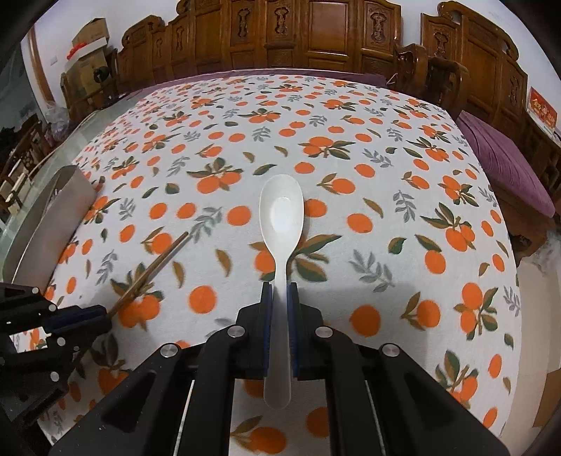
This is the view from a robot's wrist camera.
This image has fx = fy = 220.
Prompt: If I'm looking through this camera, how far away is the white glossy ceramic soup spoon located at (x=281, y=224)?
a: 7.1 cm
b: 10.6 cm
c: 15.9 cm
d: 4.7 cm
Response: c

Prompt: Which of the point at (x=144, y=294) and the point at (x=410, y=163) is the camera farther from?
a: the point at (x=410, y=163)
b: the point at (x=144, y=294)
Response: a

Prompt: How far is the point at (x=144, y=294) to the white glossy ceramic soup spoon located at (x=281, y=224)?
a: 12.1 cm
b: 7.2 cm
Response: a

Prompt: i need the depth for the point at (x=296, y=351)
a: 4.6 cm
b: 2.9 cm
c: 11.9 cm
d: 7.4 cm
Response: d

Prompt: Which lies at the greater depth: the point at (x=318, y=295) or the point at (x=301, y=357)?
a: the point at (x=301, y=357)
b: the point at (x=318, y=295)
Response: b

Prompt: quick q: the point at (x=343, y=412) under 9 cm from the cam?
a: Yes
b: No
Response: a

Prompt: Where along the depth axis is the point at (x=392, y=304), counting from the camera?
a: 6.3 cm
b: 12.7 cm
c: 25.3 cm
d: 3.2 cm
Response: b

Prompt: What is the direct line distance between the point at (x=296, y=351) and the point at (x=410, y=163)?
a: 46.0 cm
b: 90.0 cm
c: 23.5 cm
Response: c

